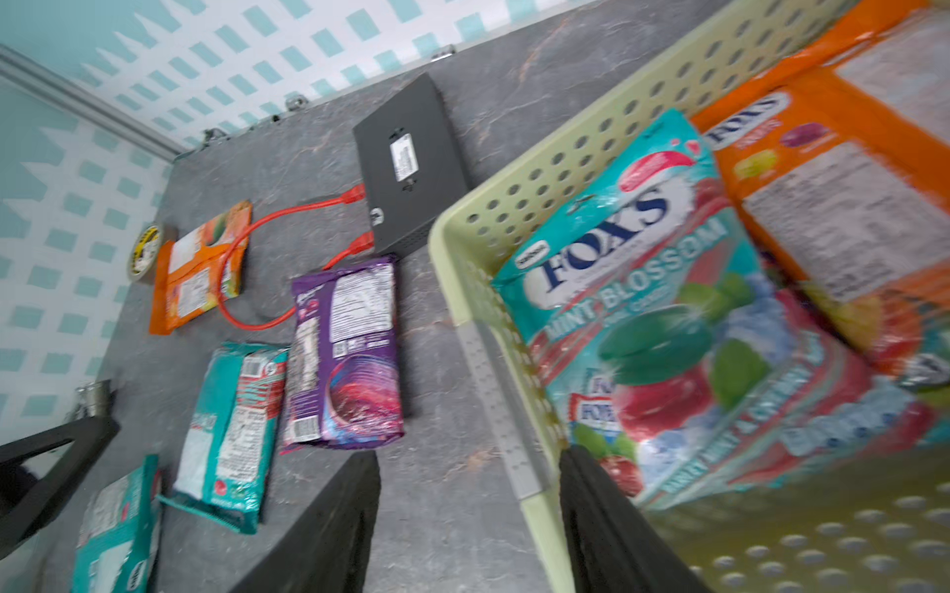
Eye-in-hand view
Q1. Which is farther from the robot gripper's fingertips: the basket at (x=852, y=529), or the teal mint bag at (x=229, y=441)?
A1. The teal mint bag.

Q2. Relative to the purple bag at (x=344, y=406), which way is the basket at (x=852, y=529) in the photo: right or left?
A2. Right.

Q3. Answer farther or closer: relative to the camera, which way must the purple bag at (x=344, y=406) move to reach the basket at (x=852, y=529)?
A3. Closer.

